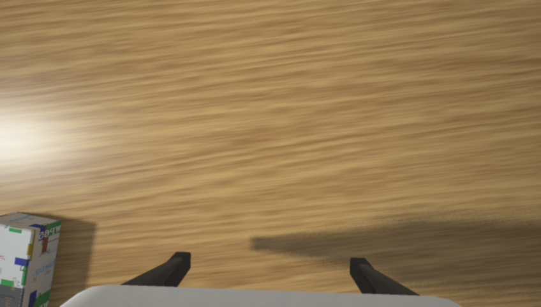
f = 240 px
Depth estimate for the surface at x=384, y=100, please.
0.167 m.
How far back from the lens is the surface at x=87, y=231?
0.172 m.
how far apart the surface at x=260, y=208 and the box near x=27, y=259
0.153 m.
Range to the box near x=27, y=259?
0.152 m.
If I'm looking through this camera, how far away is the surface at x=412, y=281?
0.170 m.
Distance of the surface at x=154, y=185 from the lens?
0.171 m.
